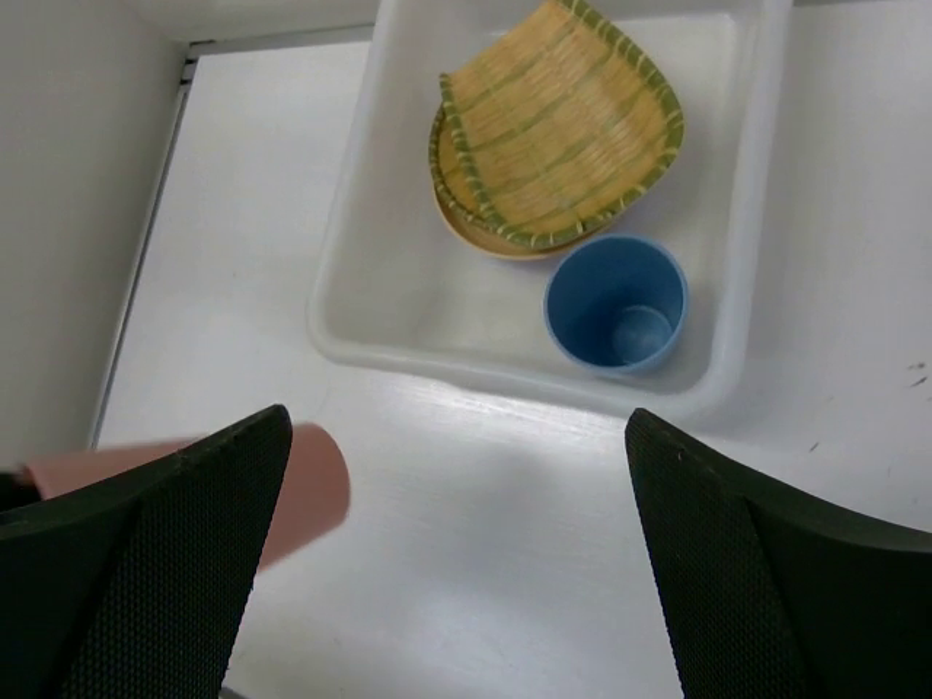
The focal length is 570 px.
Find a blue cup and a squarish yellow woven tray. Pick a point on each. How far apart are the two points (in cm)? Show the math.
Blue cup: pixel (616, 303), depth ≈ 45.3 cm
Squarish yellow woven tray: pixel (561, 124), depth ≈ 47.9 cm
Gap across the image ≈ 15.8 cm
Depth gap = 47.9 - 45.3 = 2.6 cm
Distance = √(gap across the image² + depth gap²) = √(15.8² + 2.6²) = 16.0 cm
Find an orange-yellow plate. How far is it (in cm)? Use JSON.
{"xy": [469, 233], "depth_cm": 50.1}
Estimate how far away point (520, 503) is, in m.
0.48
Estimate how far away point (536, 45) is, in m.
0.48
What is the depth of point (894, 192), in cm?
41.8
